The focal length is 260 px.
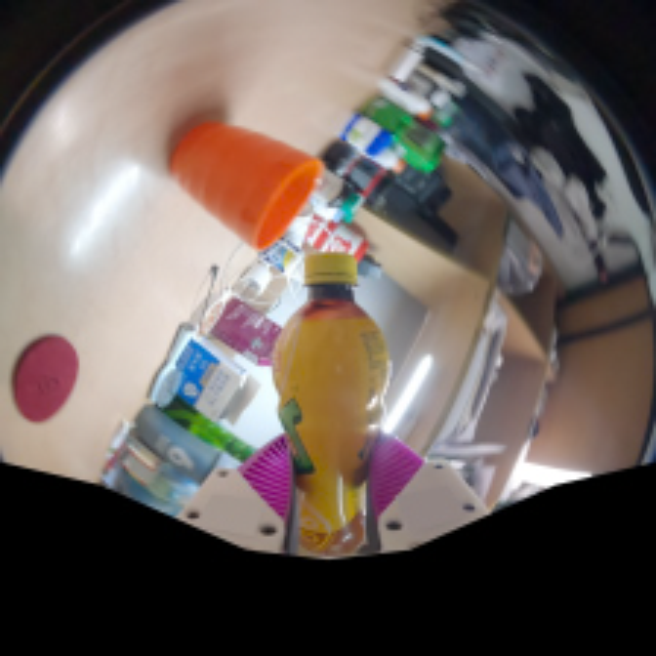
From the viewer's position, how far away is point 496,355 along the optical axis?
36.7 cm

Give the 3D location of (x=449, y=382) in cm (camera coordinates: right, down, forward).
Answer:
(23.1, 10.7, 44.8)

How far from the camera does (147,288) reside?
0.21 m

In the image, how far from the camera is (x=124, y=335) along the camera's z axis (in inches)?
8.19

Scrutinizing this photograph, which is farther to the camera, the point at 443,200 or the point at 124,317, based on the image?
the point at 443,200

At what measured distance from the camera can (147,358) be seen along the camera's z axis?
0.968 feet

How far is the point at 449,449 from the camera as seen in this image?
43.4cm

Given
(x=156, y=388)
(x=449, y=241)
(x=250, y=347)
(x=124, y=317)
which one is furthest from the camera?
(x=449, y=241)

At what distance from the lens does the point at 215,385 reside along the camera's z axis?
1.419ft

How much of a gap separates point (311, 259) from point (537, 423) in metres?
0.75

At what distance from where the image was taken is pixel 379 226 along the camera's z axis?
0.59 meters

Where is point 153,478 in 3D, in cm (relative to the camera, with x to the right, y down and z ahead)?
(-33.2, 28.7, 32.3)

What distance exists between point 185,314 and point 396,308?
2.087ft

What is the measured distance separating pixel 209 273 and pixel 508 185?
2.542 ft

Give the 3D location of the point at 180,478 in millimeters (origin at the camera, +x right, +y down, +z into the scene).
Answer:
(-286, 291, 357)

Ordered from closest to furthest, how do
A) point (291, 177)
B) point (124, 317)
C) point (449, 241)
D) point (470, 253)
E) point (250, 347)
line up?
point (291, 177), point (124, 317), point (250, 347), point (470, 253), point (449, 241)

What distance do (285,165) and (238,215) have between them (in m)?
0.04

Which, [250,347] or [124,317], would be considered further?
[250,347]

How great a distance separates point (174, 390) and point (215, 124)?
43.9 centimetres

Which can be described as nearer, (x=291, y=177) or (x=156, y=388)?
(x=291, y=177)

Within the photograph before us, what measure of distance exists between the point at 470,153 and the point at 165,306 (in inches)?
32.61

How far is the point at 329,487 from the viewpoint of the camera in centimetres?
10.0

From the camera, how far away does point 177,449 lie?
35.3cm
